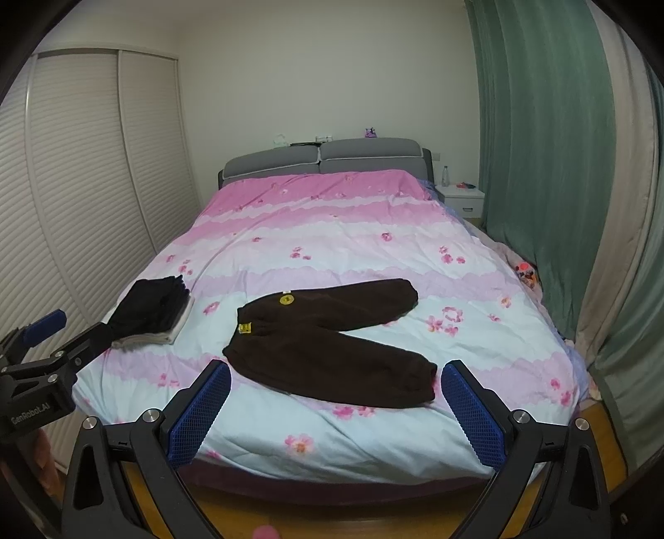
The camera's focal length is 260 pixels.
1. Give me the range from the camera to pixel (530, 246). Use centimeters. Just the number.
146.1
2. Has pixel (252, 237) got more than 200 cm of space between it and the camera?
No.
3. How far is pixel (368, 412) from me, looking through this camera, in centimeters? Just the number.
48.0
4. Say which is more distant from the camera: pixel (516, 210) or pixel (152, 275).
pixel (516, 210)
